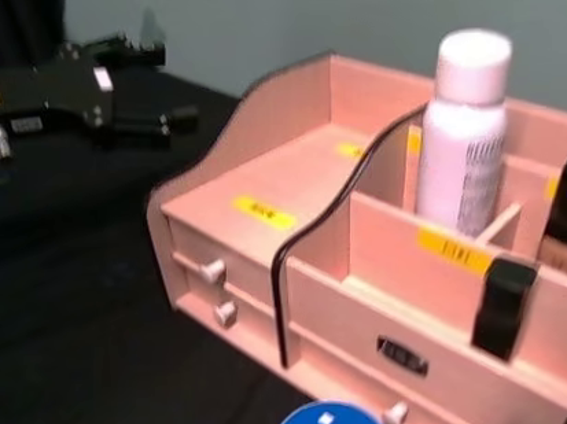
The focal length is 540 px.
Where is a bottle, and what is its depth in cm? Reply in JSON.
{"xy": [466, 114], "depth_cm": 26.3}
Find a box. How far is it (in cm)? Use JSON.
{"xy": [291, 244], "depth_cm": 29.2}
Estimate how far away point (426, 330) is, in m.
0.250
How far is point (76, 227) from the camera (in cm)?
47.9
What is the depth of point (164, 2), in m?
0.732
